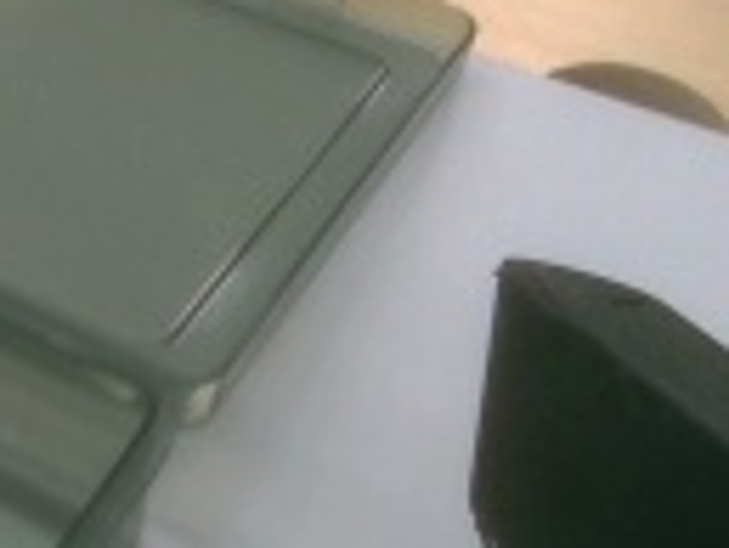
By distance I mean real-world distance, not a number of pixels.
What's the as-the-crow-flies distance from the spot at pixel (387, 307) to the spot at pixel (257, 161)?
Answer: About 42 mm apart.
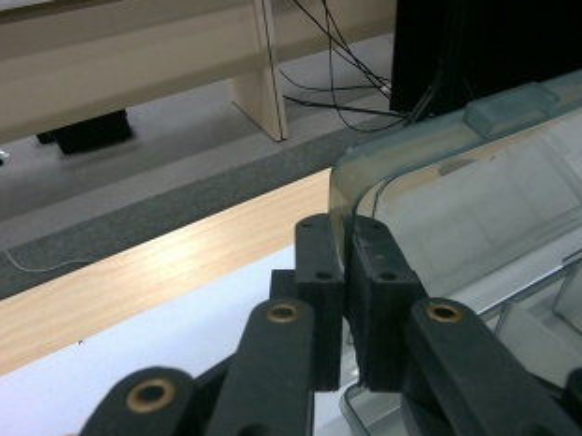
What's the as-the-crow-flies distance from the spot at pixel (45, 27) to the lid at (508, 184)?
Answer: About 1402 mm apart.
